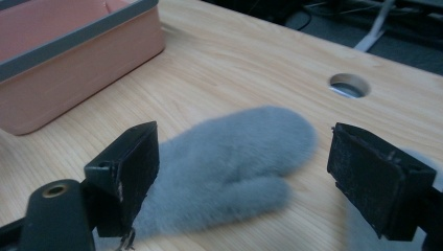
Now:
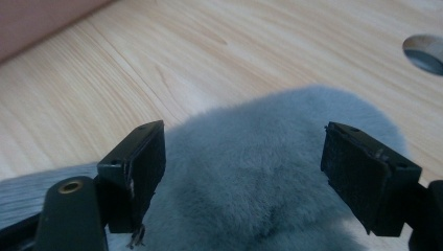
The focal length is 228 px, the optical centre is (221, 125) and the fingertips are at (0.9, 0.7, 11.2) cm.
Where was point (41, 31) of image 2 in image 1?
[102, 84]
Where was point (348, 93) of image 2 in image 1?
[286, 109]
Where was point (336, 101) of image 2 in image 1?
[276, 113]
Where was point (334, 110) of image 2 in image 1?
[274, 118]
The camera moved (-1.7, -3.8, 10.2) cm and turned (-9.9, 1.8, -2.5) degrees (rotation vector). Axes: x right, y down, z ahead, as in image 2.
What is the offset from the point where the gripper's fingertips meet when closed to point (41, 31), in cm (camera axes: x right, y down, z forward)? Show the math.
Match in image 1: (102, 84)
Lens distortion: small
With the camera's turn undone = (102, 84) rotated by (9.9, -1.8, 2.5) degrees = (89, 35)
Disparity in x = 89 - 41 = 48 px
Pixels from centre = 89 - 221 = -132 px
Depth = (focal length × move right - pixels from centre × move ahead) / disparity = (228 × (-1.7) - (-132) × 10.2) / 48 = (-387.6 - (-1346.4)) / 48 = 958.8 / 48 = 20.0 cm
Right of the camera ≈ -16.0 cm
Down from the camera ≈ -8.3 cm
From the fingertips = (right, down, depth) - fingertips = (-16.0, -8.3, 20.0) - (0.9, 0.7, 11.2) = (-16.9, -9.0, 8.8) cm
Between the fingers? no
